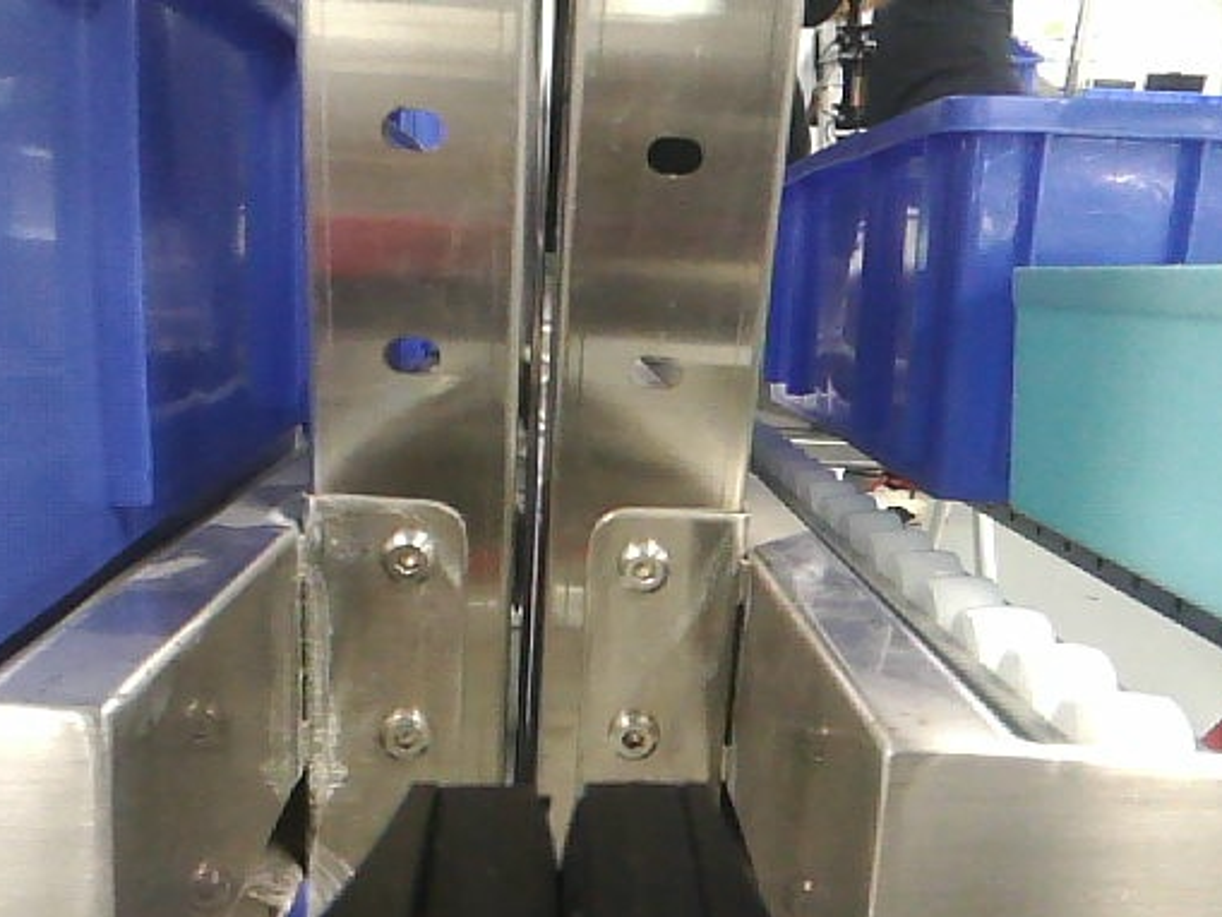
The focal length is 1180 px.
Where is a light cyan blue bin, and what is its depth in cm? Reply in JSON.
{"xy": [1175, 385], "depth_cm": 36.3}
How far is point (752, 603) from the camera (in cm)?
27.5
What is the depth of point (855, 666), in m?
0.204
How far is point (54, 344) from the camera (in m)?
0.281
